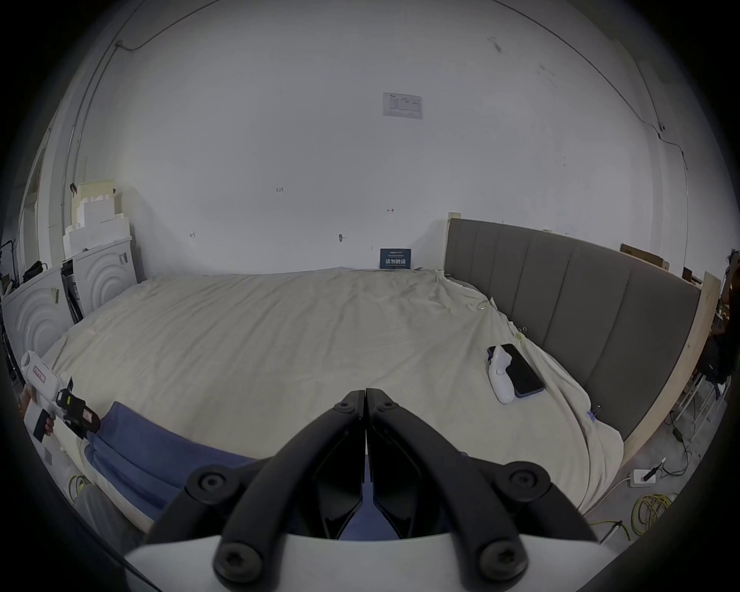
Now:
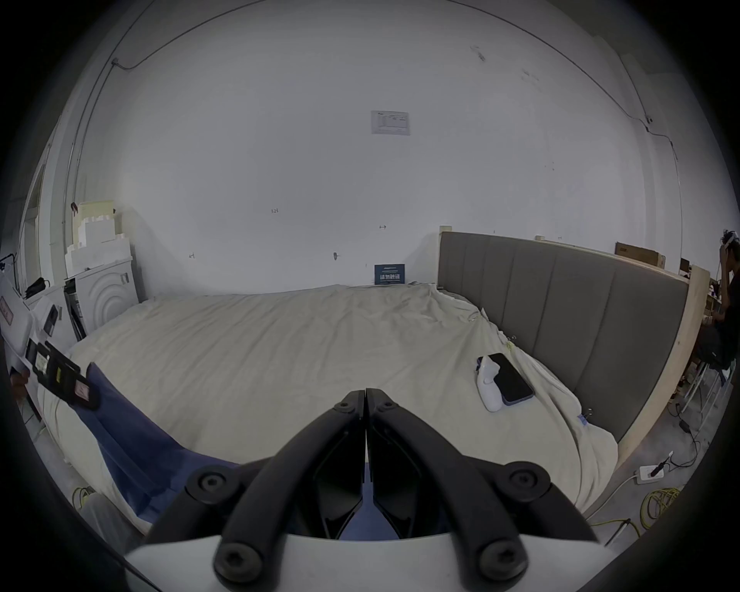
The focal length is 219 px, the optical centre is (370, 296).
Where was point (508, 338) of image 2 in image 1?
[519, 329]
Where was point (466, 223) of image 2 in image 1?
[475, 212]
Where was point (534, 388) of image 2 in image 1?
[545, 382]
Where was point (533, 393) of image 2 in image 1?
[544, 387]
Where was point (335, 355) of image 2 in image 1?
[342, 339]
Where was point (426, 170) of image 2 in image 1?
[437, 155]
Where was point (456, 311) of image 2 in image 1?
[464, 299]
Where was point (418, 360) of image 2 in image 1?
[428, 347]
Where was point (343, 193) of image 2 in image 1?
[352, 174]
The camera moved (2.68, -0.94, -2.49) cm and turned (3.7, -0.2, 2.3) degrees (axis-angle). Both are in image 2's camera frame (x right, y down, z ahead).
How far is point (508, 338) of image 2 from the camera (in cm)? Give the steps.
Match in image 1: (519, 329)
Lens distortion: too large to triangulate
Depth by eye ≈ 54.0 cm
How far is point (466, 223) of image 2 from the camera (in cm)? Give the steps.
Match in image 1: (475, 212)
Lens distortion: too large to triangulate
Depth by eye ≈ 120.9 cm
